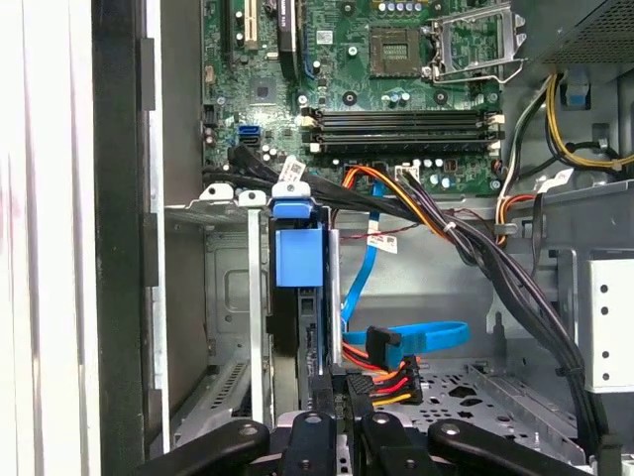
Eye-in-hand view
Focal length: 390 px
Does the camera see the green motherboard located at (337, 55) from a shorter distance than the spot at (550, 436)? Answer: no
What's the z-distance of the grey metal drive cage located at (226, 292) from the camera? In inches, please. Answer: 13.1
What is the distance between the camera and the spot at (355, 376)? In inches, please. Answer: 6.4
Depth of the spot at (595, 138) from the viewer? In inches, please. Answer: 13.1
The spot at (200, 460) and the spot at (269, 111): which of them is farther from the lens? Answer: spot at (269, 111)
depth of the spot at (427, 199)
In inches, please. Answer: 10.7
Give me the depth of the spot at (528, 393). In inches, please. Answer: 11.1
